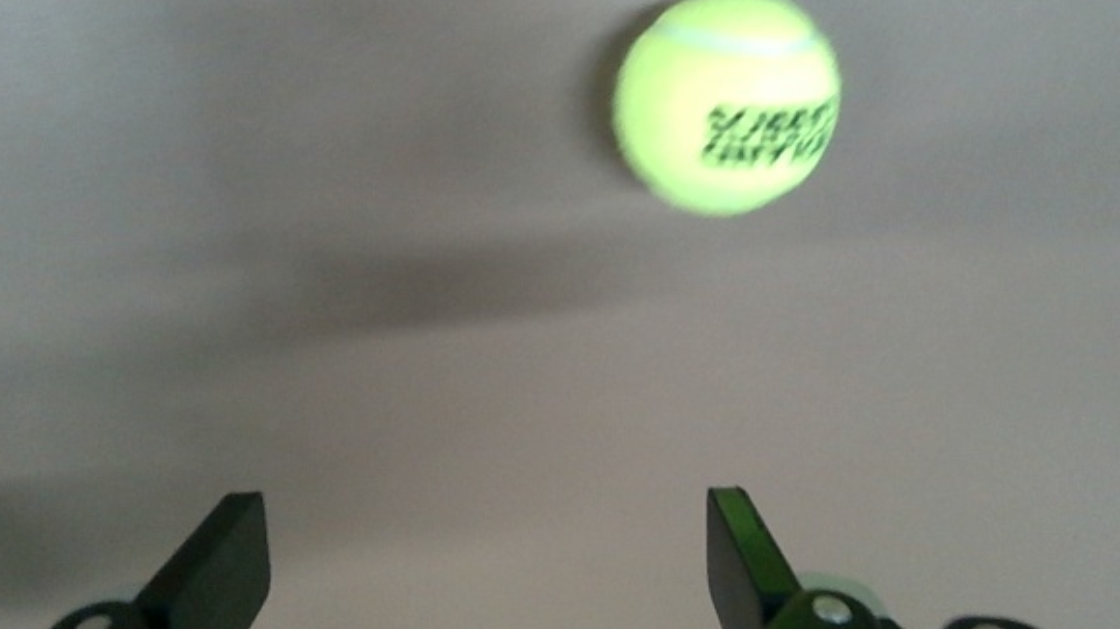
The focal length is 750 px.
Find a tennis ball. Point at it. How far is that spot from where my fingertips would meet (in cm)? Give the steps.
Where the fingertips would meet: pixel (488, 504), depth ≈ 16.4 cm
Tennis ball: pixel (728, 93), depth ≈ 20.8 cm
Forward = object depth − fingertip depth = 20.8 − 16.4 = 4.4 cm
Right of the fingertips ≈ 6.4 cm
Down from the fingertips ≈ -9.9 cm
Straight-line distance = √(forward² + right² + down²) = √(4.4² + 6.4² + (-9.9)²) = 12.6 cm
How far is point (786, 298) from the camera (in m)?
0.299
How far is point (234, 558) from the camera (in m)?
0.132
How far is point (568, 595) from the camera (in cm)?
35.3
